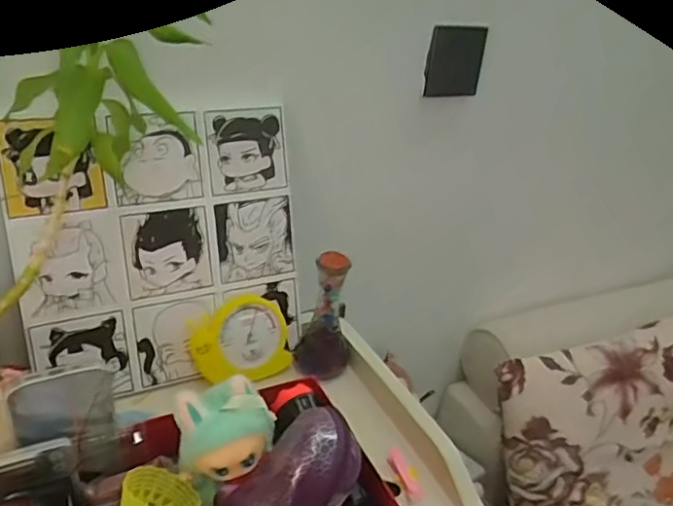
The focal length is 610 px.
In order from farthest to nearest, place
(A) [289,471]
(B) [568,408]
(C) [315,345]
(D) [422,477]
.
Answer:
(B) [568,408]
(C) [315,345]
(D) [422,477]
(A) [289,471]

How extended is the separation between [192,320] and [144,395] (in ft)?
0.312

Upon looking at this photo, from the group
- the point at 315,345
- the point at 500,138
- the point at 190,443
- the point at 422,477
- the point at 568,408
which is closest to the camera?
the point at 190,443

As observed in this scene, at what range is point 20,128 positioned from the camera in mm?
564

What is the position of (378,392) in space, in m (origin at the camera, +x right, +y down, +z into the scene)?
(0.048, 0.158, 0.685)

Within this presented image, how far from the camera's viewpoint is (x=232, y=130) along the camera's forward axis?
65.5cm

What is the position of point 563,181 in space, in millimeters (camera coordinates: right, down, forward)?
(483, -152, 1287)

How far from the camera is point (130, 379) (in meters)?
0.651

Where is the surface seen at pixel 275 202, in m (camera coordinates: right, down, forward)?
(-0.069, -0.057, 0.691)

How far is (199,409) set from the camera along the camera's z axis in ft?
1.572

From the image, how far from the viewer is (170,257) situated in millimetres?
650

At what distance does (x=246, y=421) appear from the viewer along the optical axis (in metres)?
0.487

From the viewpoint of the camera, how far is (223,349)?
0.674 metres

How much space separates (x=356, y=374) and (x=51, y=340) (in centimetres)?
33.4

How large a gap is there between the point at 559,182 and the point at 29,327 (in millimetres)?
1073

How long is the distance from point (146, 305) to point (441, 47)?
1.490 ft

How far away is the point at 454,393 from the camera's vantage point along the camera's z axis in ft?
3.591

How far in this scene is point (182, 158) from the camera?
63.8cm

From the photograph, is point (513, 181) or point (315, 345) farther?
point (513, 181)

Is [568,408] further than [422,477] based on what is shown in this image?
Yes

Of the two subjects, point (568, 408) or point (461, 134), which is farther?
point (461, 134)

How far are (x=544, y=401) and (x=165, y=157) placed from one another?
64.7cm

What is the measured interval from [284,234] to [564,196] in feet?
2.711
